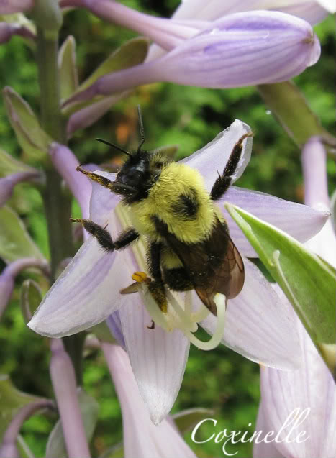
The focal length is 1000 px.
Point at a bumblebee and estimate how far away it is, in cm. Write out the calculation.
Pixel: (175, 223)
Opposite edges: (99, 139), (227, 298)
Span in the image = √((227 − 99)² + (298 − 139)²) = 204 px
Physical span ≈ 2.0 cm
Distance = focal length × physical span ÷ span in the image = 1000 × 2.0 ÷ 204 = 9.8 cm
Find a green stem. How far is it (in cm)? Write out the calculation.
Pixel: (54, 179)
Opposite edges: (39, 26), (80, 383)
Span in the image = √((80 − 39)² + (383 − 26)²) = 359 px
Physical span ≈ 4.5 cm
Distance = focal length × physical span ÷ span in the image = 1000 × 4.5 ÷ 359 = 12.5 cm
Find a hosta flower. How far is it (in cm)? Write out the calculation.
Pixel: (162, 344)
Opposite edges: (42, 333), (327, 217)
Span in the image = √((327 − 42)² + (333 − 217)²) = 308 px
Physical span ≈ 3.1 cm
Distance = focal length × physical span ÷ span in the image = 1000 × 3.1 ÷ 308 = 10.1 cm
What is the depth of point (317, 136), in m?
0.123
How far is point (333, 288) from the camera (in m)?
0.085
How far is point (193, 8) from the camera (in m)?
0.121
